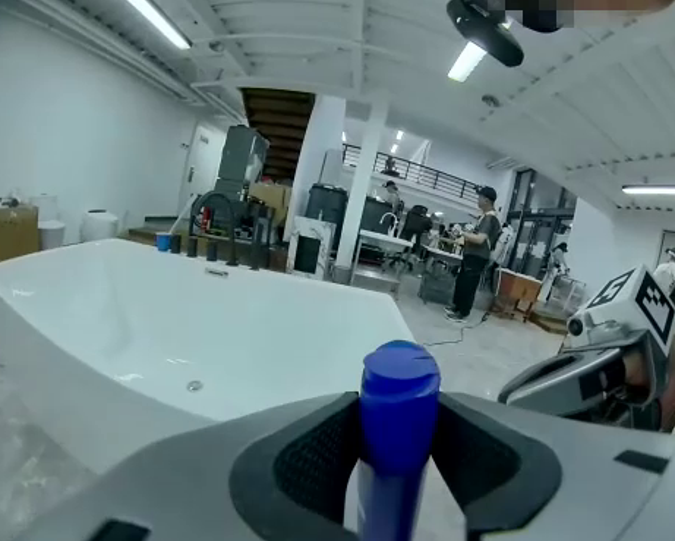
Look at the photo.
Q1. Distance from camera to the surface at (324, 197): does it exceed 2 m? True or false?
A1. True.

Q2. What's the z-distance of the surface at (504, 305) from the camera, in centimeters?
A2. About 284.7 cm.

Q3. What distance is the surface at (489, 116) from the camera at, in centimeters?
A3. About 229.1 cm.

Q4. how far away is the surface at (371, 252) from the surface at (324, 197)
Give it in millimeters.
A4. About 1099 mm.

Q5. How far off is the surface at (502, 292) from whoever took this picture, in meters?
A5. About 2.833 m.

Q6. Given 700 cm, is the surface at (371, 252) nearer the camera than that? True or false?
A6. True.

